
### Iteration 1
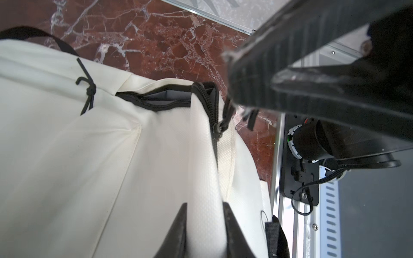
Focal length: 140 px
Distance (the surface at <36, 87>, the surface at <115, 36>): 18.6cm
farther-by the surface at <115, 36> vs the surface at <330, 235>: 4.6cm
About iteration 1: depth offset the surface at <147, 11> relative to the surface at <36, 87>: 16.4cm
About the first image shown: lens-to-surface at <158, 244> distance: 13.8cm

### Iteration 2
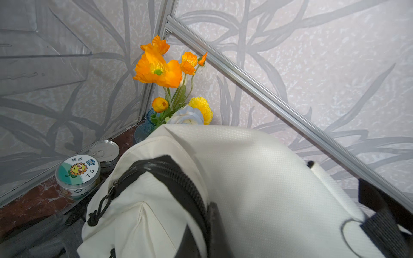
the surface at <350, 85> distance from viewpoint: 37.4cm

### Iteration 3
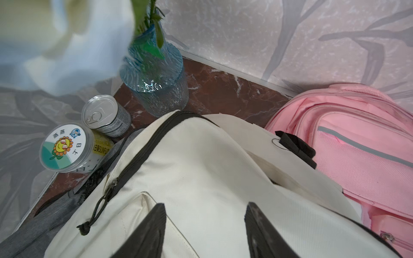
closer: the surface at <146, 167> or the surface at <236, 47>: the surface at <146, 167>
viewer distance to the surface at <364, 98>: 30.2cm

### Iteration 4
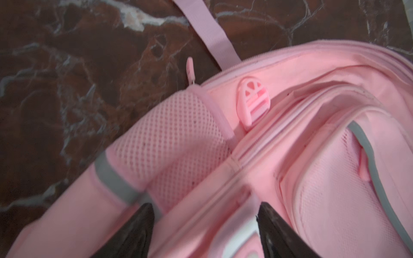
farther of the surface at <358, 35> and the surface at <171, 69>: the surface at <358, 35>
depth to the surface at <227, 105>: 11.7cm
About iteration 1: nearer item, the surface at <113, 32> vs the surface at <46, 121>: the surface at <46, 121>
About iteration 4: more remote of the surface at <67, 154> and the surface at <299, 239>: the surface at <67, 154>
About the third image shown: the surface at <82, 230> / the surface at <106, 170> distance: 9.7cm
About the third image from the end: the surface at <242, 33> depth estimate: 41.4cm
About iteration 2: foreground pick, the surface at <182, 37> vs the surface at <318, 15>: the surface at <318, 15>
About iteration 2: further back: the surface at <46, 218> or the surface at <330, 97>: the surface at <330, 97>
